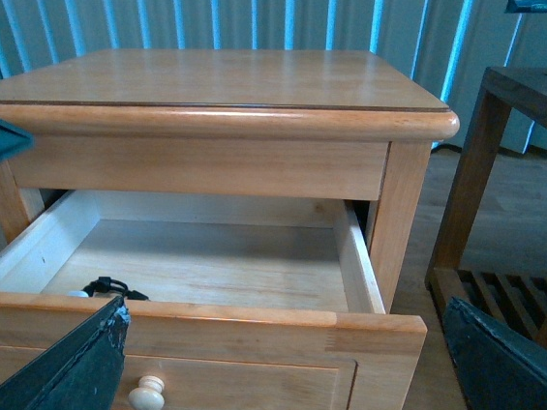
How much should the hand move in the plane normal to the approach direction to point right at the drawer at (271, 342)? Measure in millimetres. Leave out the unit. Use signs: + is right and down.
(7, 126)

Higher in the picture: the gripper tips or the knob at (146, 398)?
the gripper tips

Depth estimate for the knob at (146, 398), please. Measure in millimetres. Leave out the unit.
266

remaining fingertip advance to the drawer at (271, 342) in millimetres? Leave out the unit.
102

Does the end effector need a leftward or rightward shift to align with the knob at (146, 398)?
left

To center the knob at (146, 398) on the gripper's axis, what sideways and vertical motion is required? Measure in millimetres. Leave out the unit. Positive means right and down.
(-78, 172)

